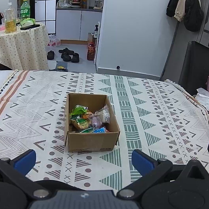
Q: Find the distance between the open cardboard box located at <91, 141> and the camera.
A: Depth: 408 mm.
Q: Which is nearer to us in this shot, the patterned bedspread located at <155, 122> or the small round table located at <15, 43>?
A: It looks like the patterned bedspread is nearer.
Q: is the spot at pixel <120, 127> further away than 400 mm from cam
A: yes
Q: Let me know the depth of the spot at pixel <40, 8>.
A: About 2481 mm from the camera.
Q: Which of the spot at pixel <66, 11> and the spot at pixel <62, 88> is the camera farther from?
A: The more distant is the spot at pixel <66, 11>.
Q: distance from the patterned bedspread located at <155, 122> to the small round table located at <15, 43>?
A: Looks like 932 mm.
Q: Estimate depth: the spot at pixel <75, 22>.
A: Approximately 2407 mm.
Q: What's the distance to the spot at pixel <199, 89> from the camera position?
A: 838 mm, roughly.
